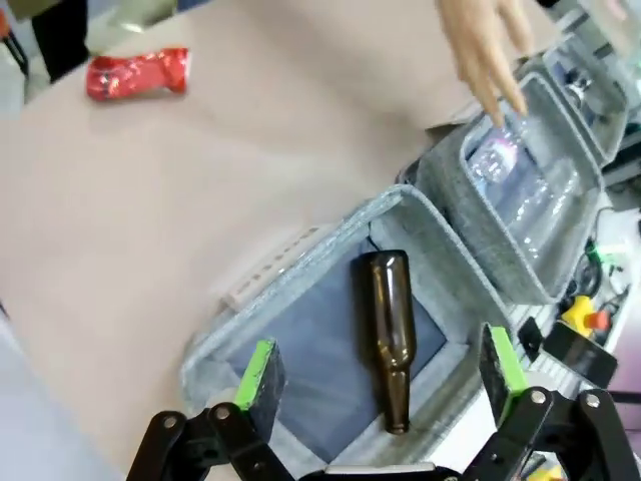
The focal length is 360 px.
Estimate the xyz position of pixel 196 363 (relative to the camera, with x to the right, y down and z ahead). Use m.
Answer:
(-0.096, 0.091, 0.261)

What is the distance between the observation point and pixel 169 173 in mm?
364

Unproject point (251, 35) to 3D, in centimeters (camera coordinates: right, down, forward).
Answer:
(-9.1, -27.9, 42.1)

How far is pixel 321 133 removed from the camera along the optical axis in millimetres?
422

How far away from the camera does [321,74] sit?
0.438 meters

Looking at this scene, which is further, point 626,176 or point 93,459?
point 626,176

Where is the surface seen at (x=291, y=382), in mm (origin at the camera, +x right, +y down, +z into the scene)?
(-29, 139, 353)

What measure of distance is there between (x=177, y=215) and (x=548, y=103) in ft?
1.791

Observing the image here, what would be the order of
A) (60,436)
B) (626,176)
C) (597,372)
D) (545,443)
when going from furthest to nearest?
(626,176)
(597,372)
(60,436)
(545,443)

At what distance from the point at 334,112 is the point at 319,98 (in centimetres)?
2.5

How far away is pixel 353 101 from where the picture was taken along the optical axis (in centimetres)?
44.3

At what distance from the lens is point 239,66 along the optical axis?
40.8 cm

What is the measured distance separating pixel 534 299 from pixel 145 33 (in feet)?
1.923

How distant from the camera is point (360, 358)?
0.378 m

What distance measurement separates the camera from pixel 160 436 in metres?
0.084

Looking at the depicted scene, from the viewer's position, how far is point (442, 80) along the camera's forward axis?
0.498 meters

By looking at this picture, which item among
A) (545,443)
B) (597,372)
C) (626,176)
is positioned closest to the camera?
(545,443)

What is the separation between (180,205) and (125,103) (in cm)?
14.8

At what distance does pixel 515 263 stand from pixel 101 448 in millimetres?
488

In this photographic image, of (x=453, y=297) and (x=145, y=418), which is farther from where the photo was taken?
(x=453, y=297)

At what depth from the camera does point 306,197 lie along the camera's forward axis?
403 millimetres

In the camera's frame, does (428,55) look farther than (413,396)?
Yes

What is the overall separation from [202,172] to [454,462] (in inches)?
24.39
